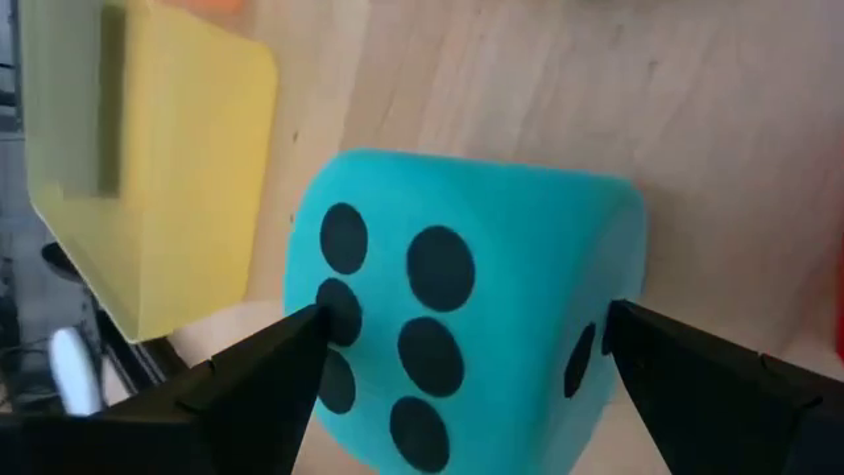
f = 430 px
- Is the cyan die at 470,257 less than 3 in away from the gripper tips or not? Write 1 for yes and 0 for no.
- 1
